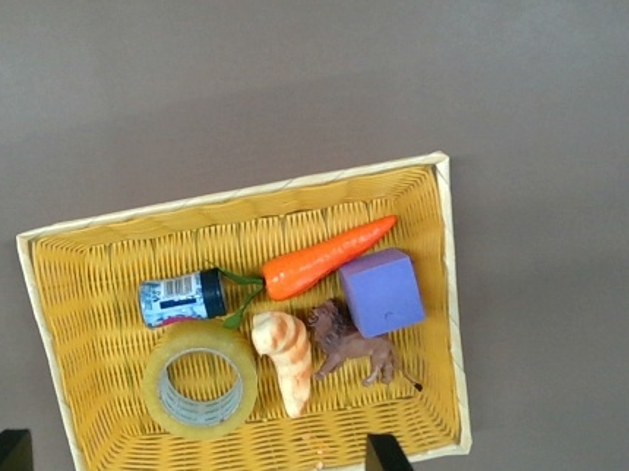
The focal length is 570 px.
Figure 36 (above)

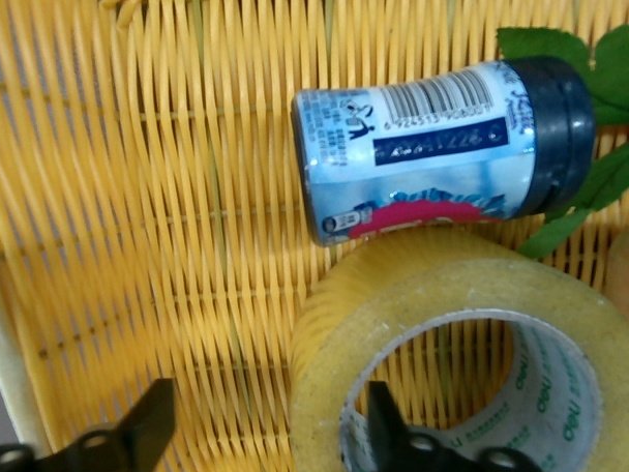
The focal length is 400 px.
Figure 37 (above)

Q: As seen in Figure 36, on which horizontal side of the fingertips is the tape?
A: left
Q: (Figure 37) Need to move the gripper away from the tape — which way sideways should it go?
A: left
